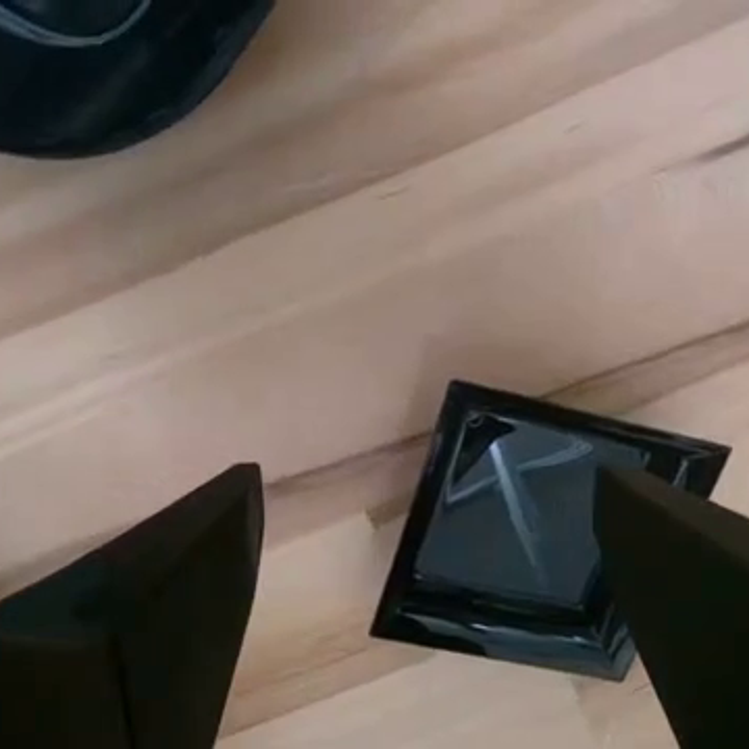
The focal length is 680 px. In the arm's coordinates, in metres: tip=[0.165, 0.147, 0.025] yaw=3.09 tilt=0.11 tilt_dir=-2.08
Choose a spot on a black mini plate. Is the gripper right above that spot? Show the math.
Black mini plate: at (496, 593)
Spot straight below the gripper: (410, 420)
Gap right in the image ≈ 0.020 m
Gap up in the image ≈ -0.040 m
Image right, in the arm's axes = (cos(yaw), sin(yaw)) = (cos(3.09), sin(3.09)) = (-0.999, 0.052)
Image up, in the arm's axes = (-sin(yaw), cos(yaw)) = (-0.052, -0.999)
Move = gap right × image right + gap up × image up = 0.020 × (-0.999, 0.052) + (-0.040) × (-0.052, -0.999) = (-0.018, 0.041) m
Target = tip + move = (0.165, 0.147) + (-0.018, 0.041) = (0.147, 0.188) m
Length of the move = √((-0.018)² + 0.041²) = 0.045 m
Lined up (within 0.02 m)? 0.045 ≥ 0.02, so no
